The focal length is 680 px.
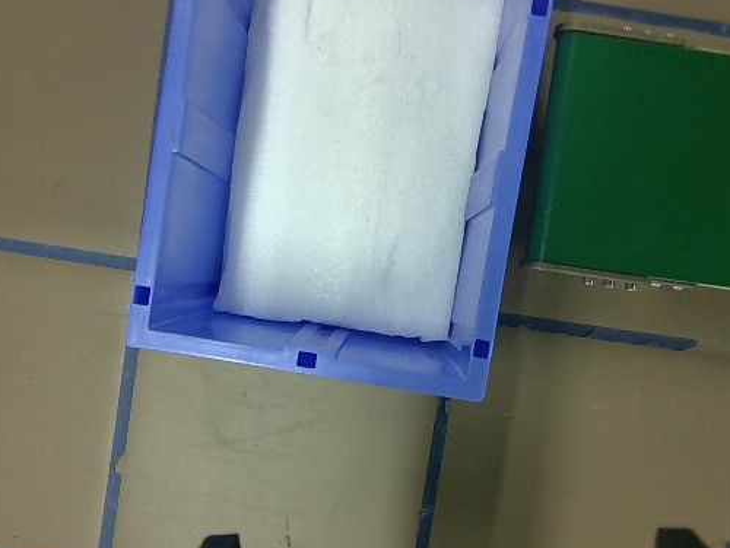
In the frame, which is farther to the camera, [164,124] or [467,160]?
[467,160]

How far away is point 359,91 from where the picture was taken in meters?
0.480

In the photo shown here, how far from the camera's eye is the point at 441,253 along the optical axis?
479 mm

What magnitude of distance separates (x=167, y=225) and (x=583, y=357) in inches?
12.46

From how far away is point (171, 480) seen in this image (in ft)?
1.695

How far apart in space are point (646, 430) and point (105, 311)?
42.1 centimetres

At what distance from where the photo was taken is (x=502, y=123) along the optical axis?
1.302 feet

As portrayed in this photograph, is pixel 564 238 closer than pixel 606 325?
Yes

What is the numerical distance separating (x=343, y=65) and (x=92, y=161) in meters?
0.201

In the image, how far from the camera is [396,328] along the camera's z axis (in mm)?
480

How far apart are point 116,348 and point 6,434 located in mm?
107

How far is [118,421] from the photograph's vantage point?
20.38 inches

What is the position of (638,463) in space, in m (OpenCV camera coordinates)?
(0.211, 0.146, 0.508)

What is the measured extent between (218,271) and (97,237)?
0.327 ft

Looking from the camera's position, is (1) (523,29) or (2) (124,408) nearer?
(1) (523,29)

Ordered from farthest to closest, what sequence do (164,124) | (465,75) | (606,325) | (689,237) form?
1. (606,325)
2. (465,75)
3. (689,237)
4. (164,124)

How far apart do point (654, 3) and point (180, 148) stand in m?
0.366

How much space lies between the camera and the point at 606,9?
1.665 ft

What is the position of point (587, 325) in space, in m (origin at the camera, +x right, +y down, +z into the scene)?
(0.170, 0.039, 0.509)

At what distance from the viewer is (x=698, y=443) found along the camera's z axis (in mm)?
507

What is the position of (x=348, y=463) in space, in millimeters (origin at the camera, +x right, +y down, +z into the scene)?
(-13, 145, 513)

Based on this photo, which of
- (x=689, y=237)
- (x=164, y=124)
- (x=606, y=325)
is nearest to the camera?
(x=164, y=124)

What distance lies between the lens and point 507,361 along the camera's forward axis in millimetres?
510
